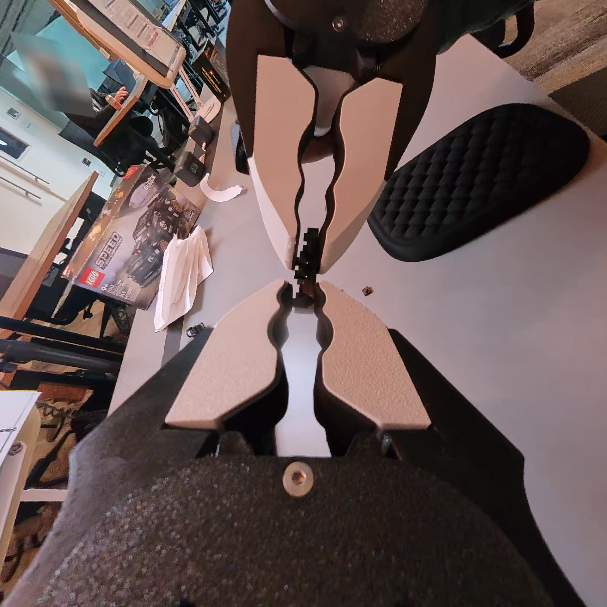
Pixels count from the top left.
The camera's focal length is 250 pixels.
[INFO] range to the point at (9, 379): 1.12 m
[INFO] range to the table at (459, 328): 0.22 m
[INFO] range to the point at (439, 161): 0.27 m
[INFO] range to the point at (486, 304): 0.22 m
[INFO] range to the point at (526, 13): 0.67 m
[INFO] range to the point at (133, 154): 3.05 m
